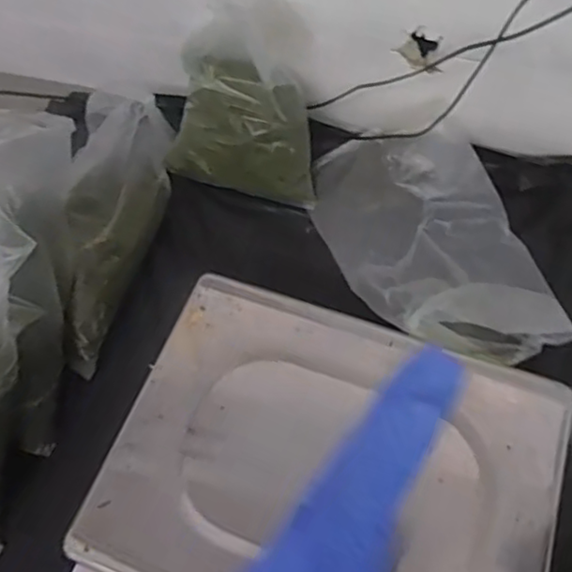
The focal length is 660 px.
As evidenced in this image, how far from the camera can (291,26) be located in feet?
2.102

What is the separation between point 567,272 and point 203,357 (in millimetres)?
376

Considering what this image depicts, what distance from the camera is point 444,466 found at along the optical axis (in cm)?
50.5

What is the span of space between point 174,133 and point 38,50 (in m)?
0.363

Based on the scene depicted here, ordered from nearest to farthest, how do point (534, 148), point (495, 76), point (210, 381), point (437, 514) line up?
point (437, 514) < point (210, 381) < point (495, 76) < point (534, 148)

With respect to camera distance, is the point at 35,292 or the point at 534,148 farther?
the point at 534,148

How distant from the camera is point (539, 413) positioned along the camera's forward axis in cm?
51.1

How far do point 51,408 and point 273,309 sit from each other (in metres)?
0.234

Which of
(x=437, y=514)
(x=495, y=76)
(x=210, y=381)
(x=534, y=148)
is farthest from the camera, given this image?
(x=534, y=148)

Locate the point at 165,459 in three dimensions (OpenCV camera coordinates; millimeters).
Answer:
(-88, 125, 532)

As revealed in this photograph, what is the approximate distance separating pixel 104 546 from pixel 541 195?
0.534 meters

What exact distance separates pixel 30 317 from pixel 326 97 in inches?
14.42

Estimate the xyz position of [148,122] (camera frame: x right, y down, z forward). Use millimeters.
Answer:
(-149, -181, 711)

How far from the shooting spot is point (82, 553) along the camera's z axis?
51.9 cm

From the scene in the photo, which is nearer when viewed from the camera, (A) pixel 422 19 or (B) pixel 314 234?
(A) pixel 422 19

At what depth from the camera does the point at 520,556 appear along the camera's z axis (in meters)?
0.482

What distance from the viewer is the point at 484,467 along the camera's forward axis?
1.657 feet

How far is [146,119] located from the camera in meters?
0.706

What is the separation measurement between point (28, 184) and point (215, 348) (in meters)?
0.208

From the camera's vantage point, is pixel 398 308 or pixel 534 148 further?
pixel 534 148

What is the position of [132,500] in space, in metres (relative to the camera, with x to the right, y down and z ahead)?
(-0.110, 0.151, 0.526)

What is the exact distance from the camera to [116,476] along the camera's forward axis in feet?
1.743

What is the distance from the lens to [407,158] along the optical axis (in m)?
0.720
